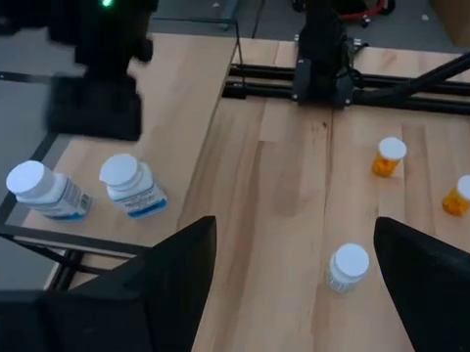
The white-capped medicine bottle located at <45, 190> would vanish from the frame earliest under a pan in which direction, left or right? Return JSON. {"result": "right"}
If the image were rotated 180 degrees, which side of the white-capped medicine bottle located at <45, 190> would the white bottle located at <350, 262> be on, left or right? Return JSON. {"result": "left"}
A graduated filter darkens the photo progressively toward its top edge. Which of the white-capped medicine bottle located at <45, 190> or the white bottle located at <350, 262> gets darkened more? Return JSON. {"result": "the white-capped medicine bottle"}
